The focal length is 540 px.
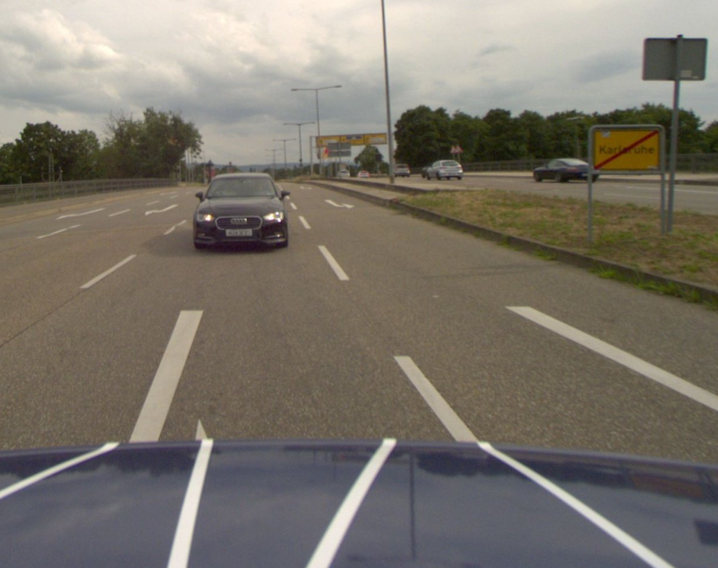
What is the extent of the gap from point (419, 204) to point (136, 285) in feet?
36.9

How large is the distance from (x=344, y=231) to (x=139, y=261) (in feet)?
17.5

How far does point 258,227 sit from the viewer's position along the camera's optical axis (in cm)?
974

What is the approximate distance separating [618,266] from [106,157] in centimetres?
7447

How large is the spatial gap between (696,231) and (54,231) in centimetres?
1420

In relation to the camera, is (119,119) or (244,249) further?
(119,119)

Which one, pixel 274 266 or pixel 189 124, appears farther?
pixel 189 124

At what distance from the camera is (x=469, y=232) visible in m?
12.3

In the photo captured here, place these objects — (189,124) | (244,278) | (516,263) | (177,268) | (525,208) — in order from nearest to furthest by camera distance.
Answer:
1. (244,278)
2. (177,268)
3. (516,263)
4. (525,208)
5. (189,124)

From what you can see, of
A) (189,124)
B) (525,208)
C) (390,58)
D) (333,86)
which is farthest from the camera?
(189,124)

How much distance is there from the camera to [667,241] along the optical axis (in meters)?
9.29

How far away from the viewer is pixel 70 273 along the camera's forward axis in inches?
321

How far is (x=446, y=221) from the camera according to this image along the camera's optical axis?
1359cm

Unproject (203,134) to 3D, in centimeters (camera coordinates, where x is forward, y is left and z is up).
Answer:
(6781, 2046, 1927)

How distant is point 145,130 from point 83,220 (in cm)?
5997

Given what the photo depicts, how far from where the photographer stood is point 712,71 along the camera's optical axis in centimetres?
883

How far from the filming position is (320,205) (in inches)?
807

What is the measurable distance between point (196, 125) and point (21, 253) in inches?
2412

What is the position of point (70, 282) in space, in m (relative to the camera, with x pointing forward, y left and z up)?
(7.59, 4.36, -0.09)

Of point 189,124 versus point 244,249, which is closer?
point 244,249

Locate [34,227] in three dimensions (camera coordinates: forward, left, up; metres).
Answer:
(15.28, 10.25, 1.51)

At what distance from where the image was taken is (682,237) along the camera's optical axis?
967cm

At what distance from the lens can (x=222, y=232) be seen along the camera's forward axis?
9183mm
